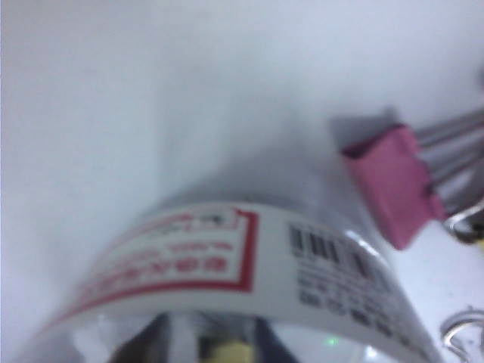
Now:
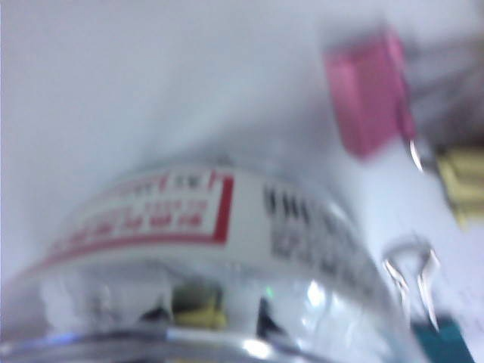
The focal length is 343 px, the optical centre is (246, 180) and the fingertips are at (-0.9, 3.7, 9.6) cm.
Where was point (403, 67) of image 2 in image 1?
[422, 156]
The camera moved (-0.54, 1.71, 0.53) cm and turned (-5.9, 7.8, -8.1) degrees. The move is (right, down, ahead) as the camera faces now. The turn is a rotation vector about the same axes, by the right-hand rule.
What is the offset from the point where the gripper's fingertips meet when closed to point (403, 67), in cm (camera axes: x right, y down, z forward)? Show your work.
Match in image 1: (422, 156)
Lens distortion: small
Corrected for the turn = (422, 156) rotated by (5.9, -7.8, 8.1) degrees = (372, 143)
Disparity in y = 143 - 67 = 76 px
Pixels from centre = 143 - 180 = -37 px
Depth = (focal length · move down - pixels from centre · move ahead) / disparity = (343 · 1.71 - (-37) · 0.53) / 76 = (586.53 - (-19.61)) / 76 = 606.14 / 76 = 8.0 cm
Right of the camera = (x - centre x) · depth / focal length = (403 - 246) · 8.0 / 343 = 3.7 cm
Down from the camera = (y - centre y) · depth / focal length = (67 - 180) · 8.0 / 343 = -2.6 cm
From the fingertips = (right, down, depth) - fingertips = (3.7, -2.6, 8.0) - (-0.9, 3.7, 9.6) = (4.6, -6.3, -1.6) cm
If I closed now, would that point be between the fingertips? no
